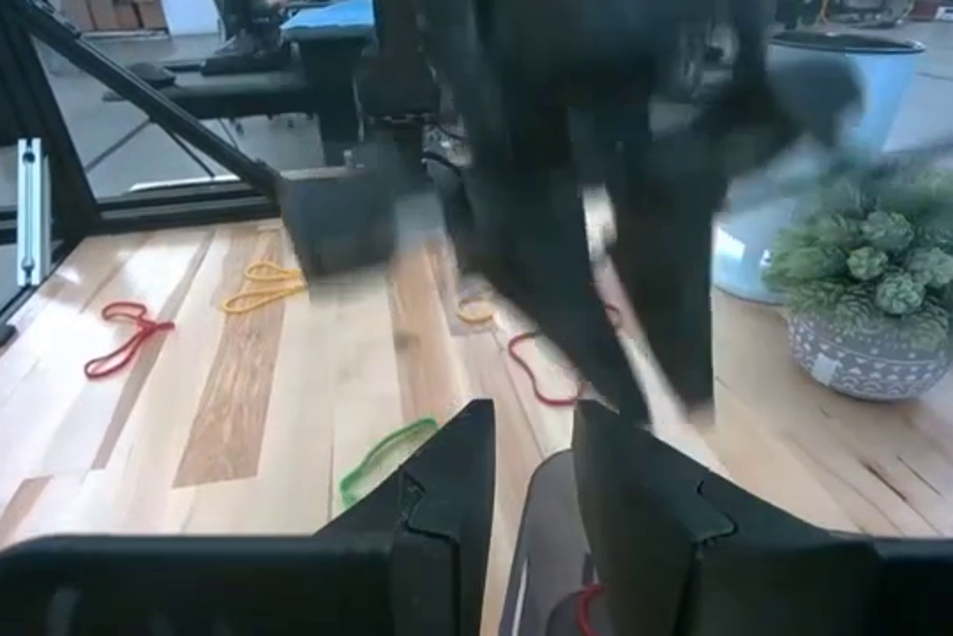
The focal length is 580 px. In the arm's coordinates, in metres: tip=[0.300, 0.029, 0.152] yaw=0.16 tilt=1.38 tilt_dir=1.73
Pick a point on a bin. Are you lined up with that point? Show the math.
Bin: pixel (885, 59)
Spot straight below the gripper: below the image
Offset right in the image: about 0.250 m
Offset up in the image: about 0.316 m
Image right, in the arm's axes = (cos(yaw), sin(yaw)) = (cos(0.16), sin(0.16)) = (0.987, 0.159)
Image up, in the arm's axes = (-sin(yaw), cos(yaw)) = (-0.159, 0.987)
Move = offset right * image right + offset up * image up = 0.250 * (0.987, 0.159) + 0.316 * (-0.159, 0.987) = (0.197, 0.352) m
Target = tip + move = (0.300, 0.029) + (0.197, 0.352) = (0.497, 0.381) m
Length of the move = sqrt(0.197^2 + 0.352^2) = 0.403 m
Lined up (within 0.02 m)? 0.403 >= 0.02, so no
